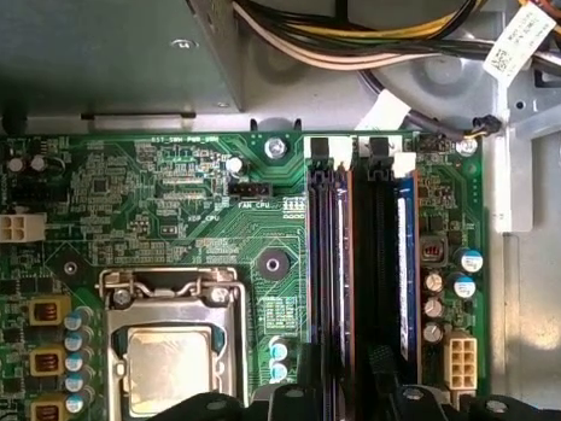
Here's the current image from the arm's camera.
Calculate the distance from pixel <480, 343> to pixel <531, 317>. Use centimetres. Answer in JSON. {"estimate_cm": 3.3}
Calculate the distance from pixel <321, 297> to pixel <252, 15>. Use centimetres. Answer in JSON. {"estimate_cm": 10.0}
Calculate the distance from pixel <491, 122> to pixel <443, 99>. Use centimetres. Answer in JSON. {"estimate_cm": 2.3}
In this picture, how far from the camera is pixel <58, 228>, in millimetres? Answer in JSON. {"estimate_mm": 180}
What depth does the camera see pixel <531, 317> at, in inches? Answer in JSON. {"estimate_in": 7.6}
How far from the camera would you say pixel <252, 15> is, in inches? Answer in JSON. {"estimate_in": 6.6}
